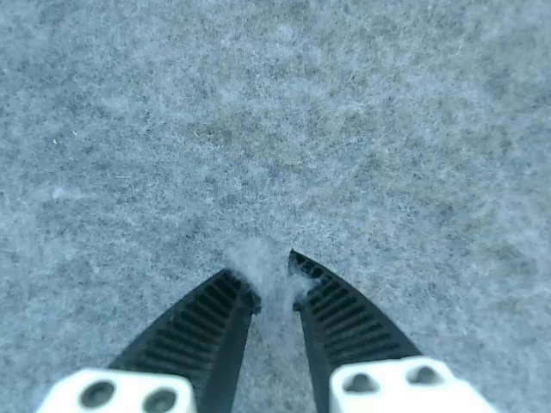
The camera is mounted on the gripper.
Question: Let me know the depth of point (496, 254). [cm] Roughly is fine. Don't use digits.
Answer: Thirteen centimetres.

Question: Quick one: depth of point (243, 77) in cm? Roughly is fine. Don't use digits.
Answer: Fourteen centimetres.

Question: Give me the depth of point (424, 218). [cm] Roughly is fine. Don't use digits.
Answer: Thirteen centimetres.

Question: I'm trying to figure out if point (474, 377) or point (22, 181) is closer to the camera. Which?
Answer: Point (474, 377).

Question: Determine whether point (237, 255) is positioned at a distance of less than 10 centimetres from the camera. (Y/N)
Answer: N.

